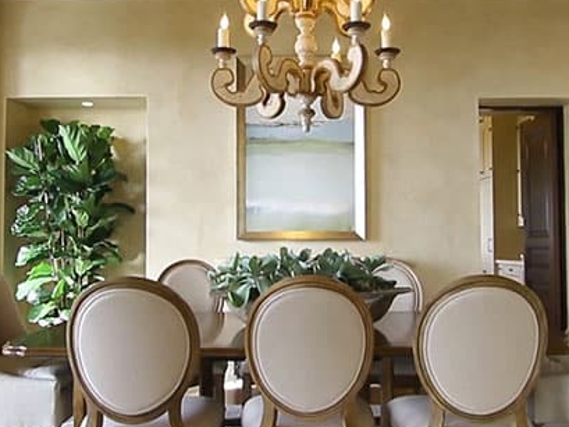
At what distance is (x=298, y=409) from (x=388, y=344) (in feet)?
1.54

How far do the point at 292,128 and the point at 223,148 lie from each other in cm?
63

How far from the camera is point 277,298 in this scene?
2.23 metres

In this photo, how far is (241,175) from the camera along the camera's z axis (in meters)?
5.60

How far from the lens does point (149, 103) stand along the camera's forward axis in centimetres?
568

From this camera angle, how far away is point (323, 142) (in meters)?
5.60

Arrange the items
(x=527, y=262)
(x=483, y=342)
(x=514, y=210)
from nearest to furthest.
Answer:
(x=483, y=342)
(x=527, y=262)
(x=514, y=210)

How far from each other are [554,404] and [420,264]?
111 inches

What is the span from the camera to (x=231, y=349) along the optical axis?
2555mm

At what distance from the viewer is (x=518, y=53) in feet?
18.5

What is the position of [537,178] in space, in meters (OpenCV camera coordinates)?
(2.46, -0.34, 6.26)

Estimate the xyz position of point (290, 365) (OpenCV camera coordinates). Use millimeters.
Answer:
(20, 531, 2272)

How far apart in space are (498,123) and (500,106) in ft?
7.84

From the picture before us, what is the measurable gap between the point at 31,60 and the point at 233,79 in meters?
3.06

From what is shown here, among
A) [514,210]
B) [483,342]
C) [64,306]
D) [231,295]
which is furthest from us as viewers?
[514,210]

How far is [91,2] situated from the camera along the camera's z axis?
573cm

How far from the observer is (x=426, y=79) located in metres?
5.62

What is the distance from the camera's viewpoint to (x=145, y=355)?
229cm

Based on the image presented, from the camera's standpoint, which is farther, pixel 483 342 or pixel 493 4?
pixel 493 4

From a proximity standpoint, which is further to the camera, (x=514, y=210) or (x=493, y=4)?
(x=514, y=210)

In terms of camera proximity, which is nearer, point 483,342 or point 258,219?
point 483,342

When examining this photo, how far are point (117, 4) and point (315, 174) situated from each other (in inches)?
90.4

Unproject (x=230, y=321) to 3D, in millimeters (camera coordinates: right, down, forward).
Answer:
(-280, 563, 3367)
